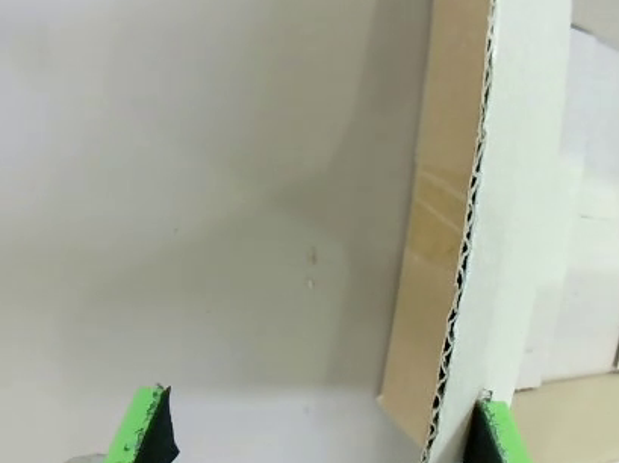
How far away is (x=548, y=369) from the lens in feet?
1.187

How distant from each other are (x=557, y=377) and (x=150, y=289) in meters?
0.293

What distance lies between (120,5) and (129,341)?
0.539ft

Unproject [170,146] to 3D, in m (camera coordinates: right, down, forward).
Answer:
(-0.065, -0.041, 0.252)

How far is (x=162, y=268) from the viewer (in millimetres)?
262

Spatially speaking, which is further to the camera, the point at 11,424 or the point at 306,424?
the point at 306,424

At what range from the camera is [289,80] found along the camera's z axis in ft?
0.874

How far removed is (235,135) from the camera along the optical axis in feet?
0.860

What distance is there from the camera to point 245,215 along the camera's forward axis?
0.892ft

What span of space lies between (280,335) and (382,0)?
18.8 cm

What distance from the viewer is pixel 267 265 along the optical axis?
28.0 centimetres

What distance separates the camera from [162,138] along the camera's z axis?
250 millimetres

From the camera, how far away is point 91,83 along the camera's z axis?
234mm

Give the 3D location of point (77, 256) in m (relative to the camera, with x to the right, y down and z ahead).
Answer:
(-0.110, 0.011, 0.246)

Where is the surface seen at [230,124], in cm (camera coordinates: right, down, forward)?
(-3.8, -5.2, 26.0)

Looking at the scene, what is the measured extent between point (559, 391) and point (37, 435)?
0.336 meters

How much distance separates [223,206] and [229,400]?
4.19 inches

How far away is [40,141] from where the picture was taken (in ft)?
0.755

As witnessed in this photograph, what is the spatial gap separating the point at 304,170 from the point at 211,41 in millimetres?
80

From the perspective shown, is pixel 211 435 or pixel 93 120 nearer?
pixel 93 120

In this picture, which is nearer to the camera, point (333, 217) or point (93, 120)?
point (93, 120)
